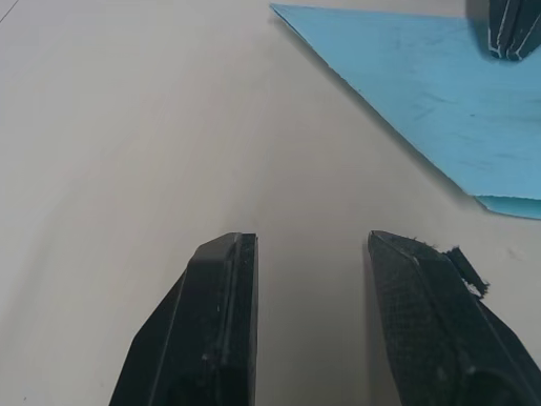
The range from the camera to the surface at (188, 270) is 7cm.
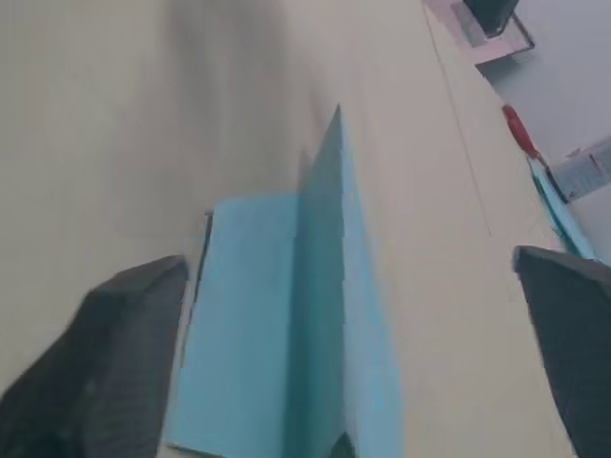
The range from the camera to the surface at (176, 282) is 10cm.
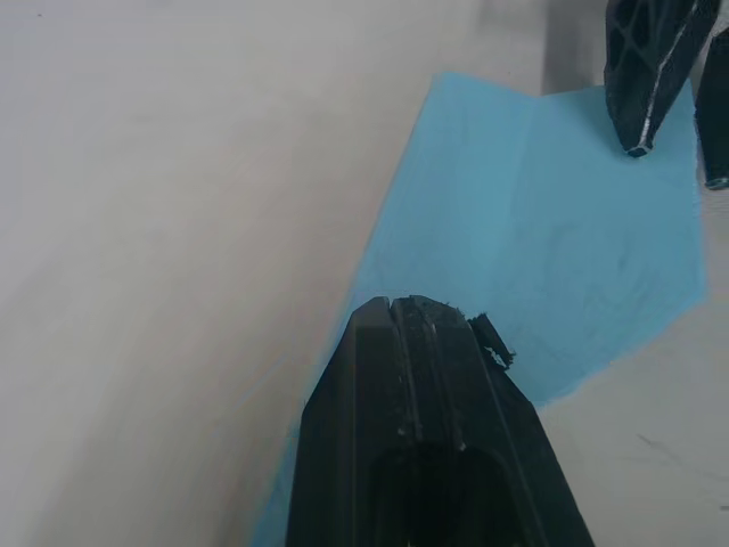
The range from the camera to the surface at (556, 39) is 15cm.
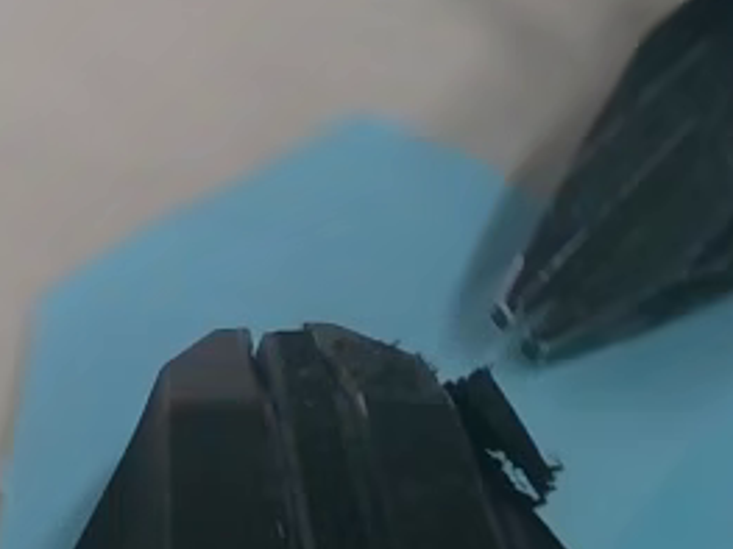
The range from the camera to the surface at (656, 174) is 12cm.
